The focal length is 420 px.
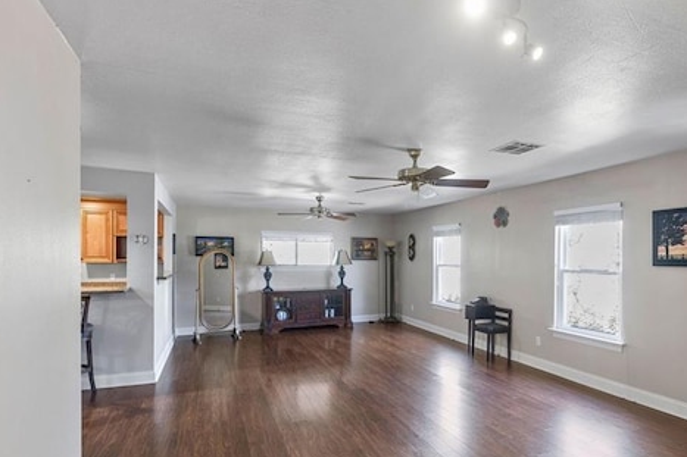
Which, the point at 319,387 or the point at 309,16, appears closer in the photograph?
the point at 309,16

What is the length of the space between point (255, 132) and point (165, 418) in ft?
8.47

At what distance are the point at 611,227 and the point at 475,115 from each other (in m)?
2.60

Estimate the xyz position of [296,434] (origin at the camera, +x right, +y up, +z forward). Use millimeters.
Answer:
(-366, -1655, 3296)

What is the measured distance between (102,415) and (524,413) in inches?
149

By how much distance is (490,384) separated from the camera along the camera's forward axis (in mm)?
4397

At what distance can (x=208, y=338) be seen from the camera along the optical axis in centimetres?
746

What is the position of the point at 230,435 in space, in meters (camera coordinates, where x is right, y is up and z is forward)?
(-0.88, -1.65, 3.32)

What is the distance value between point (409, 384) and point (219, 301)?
4715mm

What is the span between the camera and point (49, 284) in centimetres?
183

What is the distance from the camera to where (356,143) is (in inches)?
138

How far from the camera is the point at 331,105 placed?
8.85ft

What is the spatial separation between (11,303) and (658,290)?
4.63m

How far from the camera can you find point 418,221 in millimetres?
8331

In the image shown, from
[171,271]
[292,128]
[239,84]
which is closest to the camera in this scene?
[239,84]

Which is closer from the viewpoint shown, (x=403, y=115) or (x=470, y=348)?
(x=403, y=115)

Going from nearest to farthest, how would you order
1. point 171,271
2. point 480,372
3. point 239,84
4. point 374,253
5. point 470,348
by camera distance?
point 239,84
point 480,372
point 470,348
point 171,271
point 374,253

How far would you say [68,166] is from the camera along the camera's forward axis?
6.80 ft

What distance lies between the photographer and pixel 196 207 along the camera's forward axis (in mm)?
8143

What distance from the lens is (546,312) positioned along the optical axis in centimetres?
496

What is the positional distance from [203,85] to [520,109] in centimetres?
191

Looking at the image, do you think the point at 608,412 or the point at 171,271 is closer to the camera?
the point at 608,412

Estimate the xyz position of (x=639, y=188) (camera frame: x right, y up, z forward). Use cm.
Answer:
(293, 39, 389)
